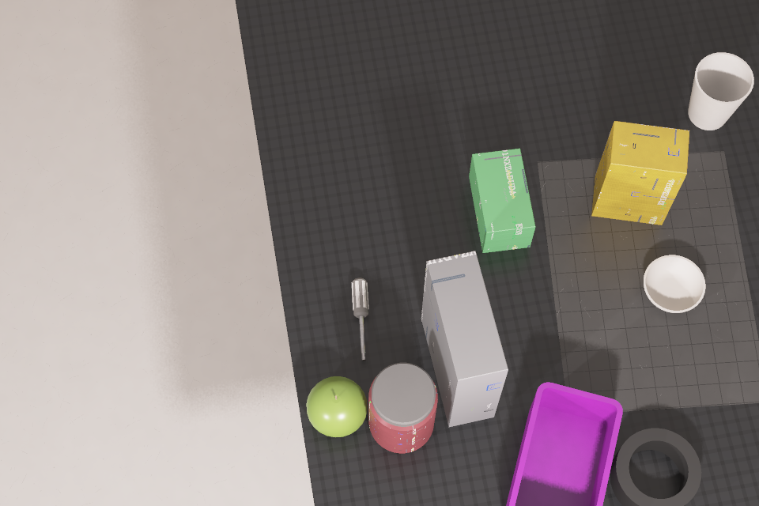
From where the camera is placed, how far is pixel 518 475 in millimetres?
1684

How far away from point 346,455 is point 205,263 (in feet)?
3.937

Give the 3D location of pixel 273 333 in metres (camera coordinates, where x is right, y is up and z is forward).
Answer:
(-0.224, -0.169, 2.852)

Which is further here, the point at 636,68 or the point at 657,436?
the point at 636,68

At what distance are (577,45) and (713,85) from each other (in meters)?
0.209

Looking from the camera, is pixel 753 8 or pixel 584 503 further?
pixel 753 8

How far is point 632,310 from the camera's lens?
186.3 centimetres

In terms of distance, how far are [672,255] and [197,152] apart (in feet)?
4.671

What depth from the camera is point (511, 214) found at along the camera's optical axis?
6.033ft

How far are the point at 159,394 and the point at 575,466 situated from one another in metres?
1.246

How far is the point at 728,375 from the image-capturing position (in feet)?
5.998

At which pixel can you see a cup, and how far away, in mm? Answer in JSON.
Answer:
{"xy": [720, 85], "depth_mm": 1961}

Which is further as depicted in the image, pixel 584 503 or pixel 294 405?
pixel 294 405

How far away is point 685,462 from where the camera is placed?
1742 millimetres

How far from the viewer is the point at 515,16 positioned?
2045 millimetres

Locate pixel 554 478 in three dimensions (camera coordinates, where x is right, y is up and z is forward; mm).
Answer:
(229, -296, 1771)

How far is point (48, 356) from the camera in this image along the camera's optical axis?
2.830 meters

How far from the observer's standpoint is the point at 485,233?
6.052ft
